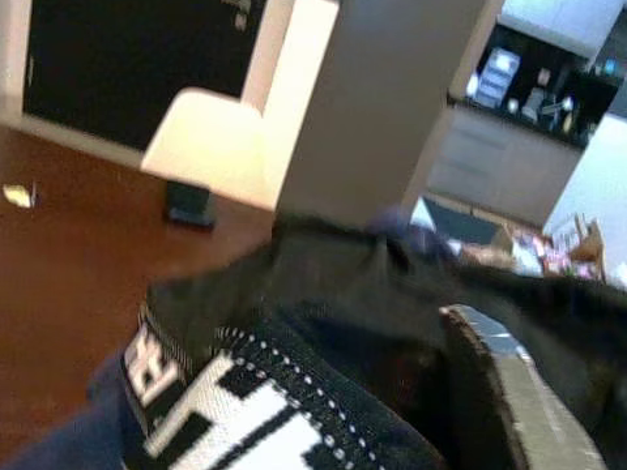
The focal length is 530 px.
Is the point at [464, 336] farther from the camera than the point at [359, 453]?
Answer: yes
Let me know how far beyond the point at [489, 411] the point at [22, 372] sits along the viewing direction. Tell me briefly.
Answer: 29.3 cm farther.
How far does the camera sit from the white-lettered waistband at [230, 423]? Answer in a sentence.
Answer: The white-lettered waistband at [230, 423] sits about 7.8 cm away.
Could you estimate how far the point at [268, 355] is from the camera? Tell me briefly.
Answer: Looks like 8.6 cm.
